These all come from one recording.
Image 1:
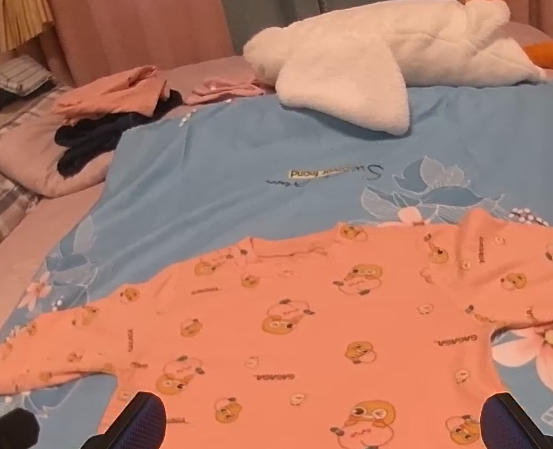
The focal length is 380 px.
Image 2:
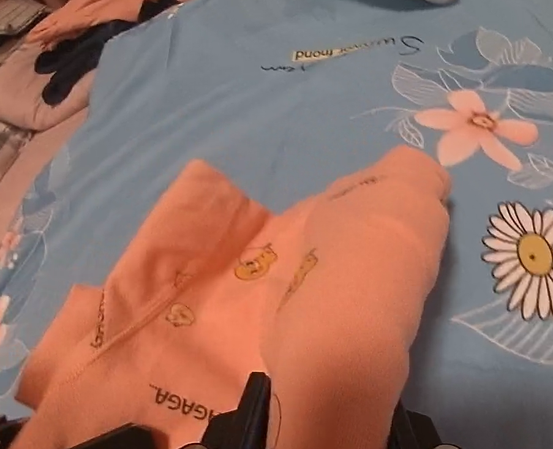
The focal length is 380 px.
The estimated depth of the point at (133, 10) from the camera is 62 cm.
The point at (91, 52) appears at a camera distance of 65 cm.
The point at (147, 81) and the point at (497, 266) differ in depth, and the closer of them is the point at (497, 266).
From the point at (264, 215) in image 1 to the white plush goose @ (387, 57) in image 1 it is 34 cm.
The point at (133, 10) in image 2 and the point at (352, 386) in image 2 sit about 77 cm from each other.
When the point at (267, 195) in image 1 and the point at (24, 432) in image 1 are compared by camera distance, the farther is the point at (267, 195) in image 1.
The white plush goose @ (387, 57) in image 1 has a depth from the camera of 57 cm.
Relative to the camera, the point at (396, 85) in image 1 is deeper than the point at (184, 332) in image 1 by 20 cm.
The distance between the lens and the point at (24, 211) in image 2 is 50 cm.
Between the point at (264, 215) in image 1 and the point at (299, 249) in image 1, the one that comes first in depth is the point at (299, 249) in image 1.
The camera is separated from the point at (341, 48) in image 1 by 61 cm.
